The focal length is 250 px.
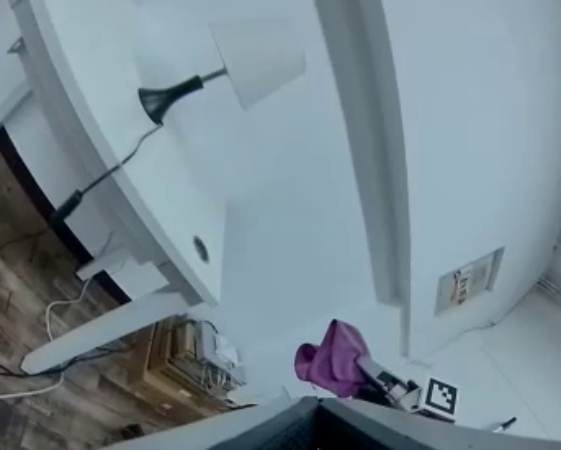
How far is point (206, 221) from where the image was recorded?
0.647 metres

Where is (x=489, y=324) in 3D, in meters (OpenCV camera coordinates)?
(1.781, 0.784, 1.554)

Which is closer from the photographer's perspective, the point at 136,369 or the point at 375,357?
the point at 136,369

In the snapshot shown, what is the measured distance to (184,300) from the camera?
48.9cm

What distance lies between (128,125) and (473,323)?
230.1 centimetres

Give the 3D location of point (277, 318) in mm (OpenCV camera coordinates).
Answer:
(-26, 508, 1297)

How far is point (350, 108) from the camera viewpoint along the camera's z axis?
89.9 centimetres

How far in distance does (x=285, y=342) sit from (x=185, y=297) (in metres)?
1.098

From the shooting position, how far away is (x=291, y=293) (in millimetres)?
1245

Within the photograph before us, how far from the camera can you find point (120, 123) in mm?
382

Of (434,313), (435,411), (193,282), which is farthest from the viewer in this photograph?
(434,313)

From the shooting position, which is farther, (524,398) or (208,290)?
(524,398)

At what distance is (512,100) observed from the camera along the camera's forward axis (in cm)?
81.3

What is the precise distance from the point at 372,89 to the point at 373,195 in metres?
0.438

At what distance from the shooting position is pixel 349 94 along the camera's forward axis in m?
0.876

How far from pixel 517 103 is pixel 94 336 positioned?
5.829 ft

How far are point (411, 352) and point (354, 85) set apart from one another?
1.720 meters

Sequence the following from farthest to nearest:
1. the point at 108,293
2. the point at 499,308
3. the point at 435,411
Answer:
1. the point at 499,308
2. the point at 108,293
3. the point at 435,411

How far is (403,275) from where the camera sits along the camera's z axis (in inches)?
47.79

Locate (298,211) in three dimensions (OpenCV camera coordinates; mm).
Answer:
(74, -56, 1052)

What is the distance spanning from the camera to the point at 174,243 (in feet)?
1.368

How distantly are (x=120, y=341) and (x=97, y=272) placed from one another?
339 millimetres
